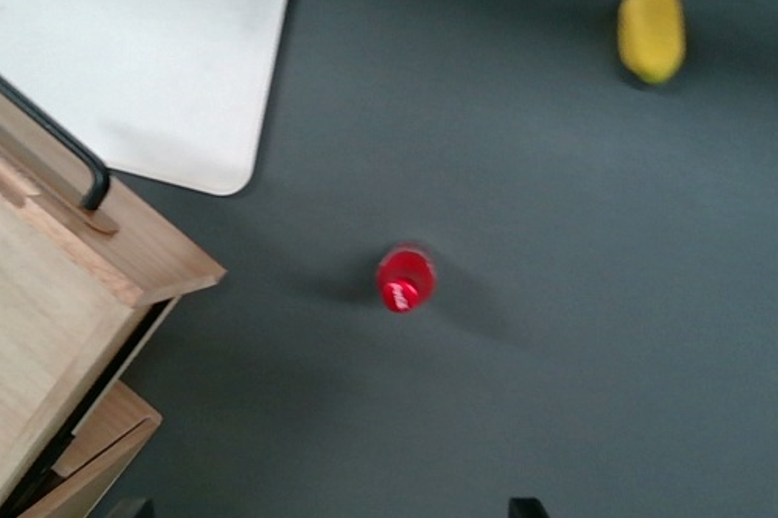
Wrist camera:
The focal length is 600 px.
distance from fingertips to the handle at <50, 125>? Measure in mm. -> 352 millimeters
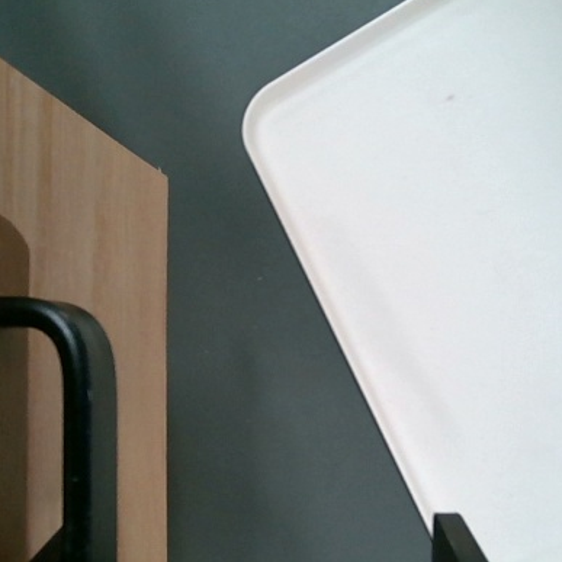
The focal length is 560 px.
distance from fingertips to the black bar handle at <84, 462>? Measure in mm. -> 55 millimeters
